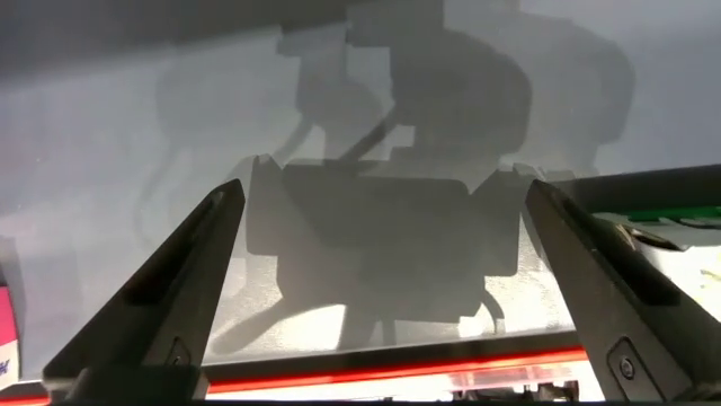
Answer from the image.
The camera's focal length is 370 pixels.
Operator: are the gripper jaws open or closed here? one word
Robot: Open
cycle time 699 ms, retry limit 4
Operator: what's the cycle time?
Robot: 699 ms
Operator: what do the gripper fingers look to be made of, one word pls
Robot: Plastic
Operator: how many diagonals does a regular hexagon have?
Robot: A regular hexagon has nine diagonals.
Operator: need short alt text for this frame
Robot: Gripper over a grey surface with shadows
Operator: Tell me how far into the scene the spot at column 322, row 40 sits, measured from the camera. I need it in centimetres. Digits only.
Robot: 14.8
